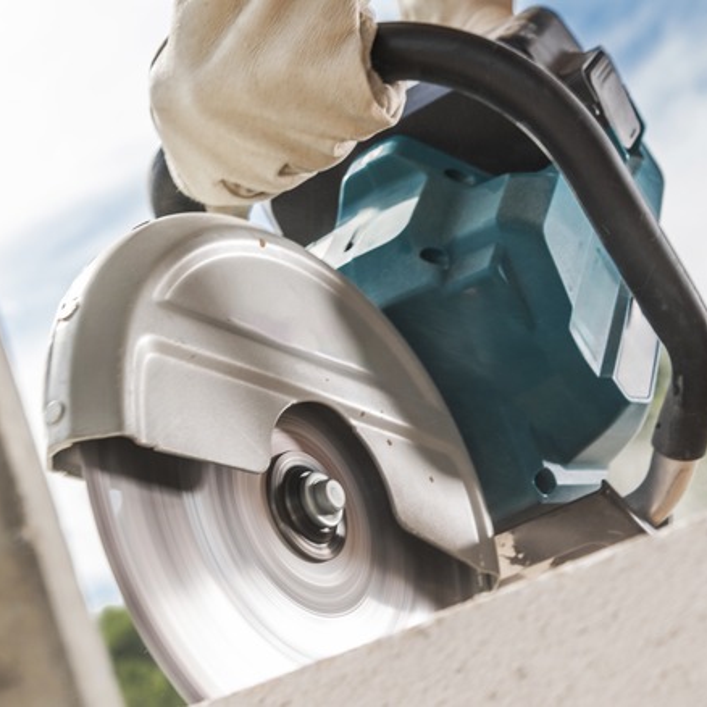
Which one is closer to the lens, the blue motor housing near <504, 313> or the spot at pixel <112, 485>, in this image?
The spot at pixel <112, 485>

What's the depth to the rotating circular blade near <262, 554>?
111.6 centimetres

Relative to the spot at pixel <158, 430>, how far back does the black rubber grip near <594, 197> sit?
15.8 centimetres

